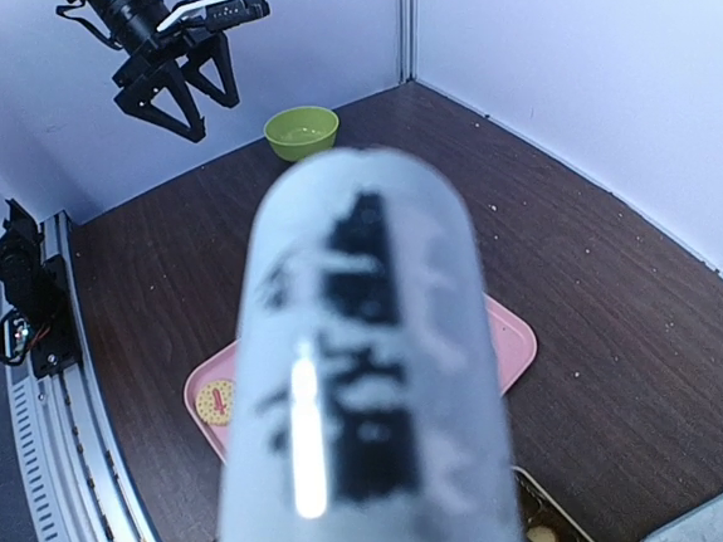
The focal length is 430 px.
The along-axis distance from the fingertips to the pink tray at <514, 340> works out to 273 millimetres.
